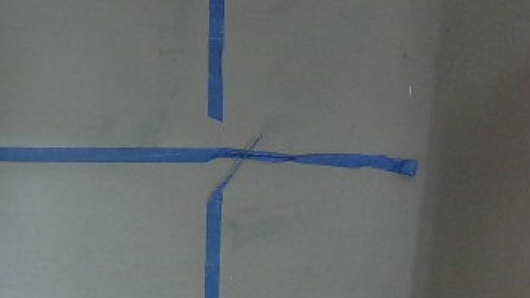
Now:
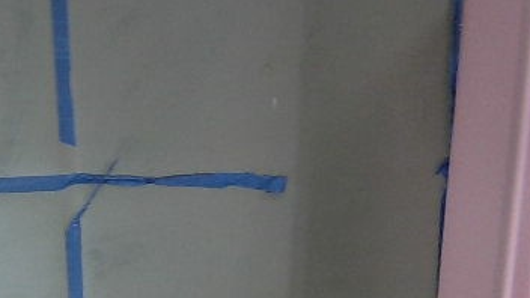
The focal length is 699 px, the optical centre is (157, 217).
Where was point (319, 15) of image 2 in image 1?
[457, 12]
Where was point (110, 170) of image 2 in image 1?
[253, 146]
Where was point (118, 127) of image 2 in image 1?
[264, 106]
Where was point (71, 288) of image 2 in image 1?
[208, 256]
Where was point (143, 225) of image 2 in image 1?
[280, 199]
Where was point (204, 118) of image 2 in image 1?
[344, 101]
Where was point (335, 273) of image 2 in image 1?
[456, 253]
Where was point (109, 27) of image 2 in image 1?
[262, 13]
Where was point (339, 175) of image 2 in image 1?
[466, 161]
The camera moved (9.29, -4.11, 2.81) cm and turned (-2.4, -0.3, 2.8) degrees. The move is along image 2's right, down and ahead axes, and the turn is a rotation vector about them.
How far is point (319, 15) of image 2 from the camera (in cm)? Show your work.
In image 1: (457, 12)
Lens distortion: small
Without the rotation = (457, 12) rotated by (2.4, 0.3, -2.8) degrees = (454, -36)
Parallax in x = 454 - 319 = 135 px
Pixels from centre = 454 - 157 = 297 px
Depth = (focal length * move right - pixels from centre * move ahead) / parallax = (699 * 9.29 - 297 * 2.81) / 135 = (6493.71 - 834.57) / 135 = 5659.14 / 135 = 41.9 cm
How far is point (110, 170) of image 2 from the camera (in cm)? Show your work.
In image 1: (253, 146)
Lens distortion: small
Without the rotation = (253, 146) rotated by (2.4, 0.3, -2.8) degrees = (253, 111)
Parallax in x = 253 - 110 = 143 px
Pixels from centre = 253 - 157 = 96 px
Depth = (focal length * move right - pixels from centre * move ahead) / parallax = (699 * 9.29 - 96 * 2.81) / 143 = (6493.71 - 269.76) / 143 = 6223.95 / 143 = 43.5 cm
